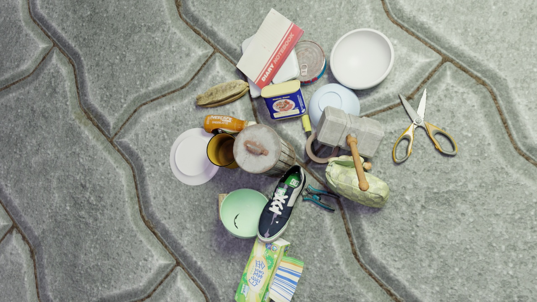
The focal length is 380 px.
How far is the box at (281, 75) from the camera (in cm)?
118.1
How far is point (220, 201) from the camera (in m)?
1.159
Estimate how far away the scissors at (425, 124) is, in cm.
105.0
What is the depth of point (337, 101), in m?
1.069
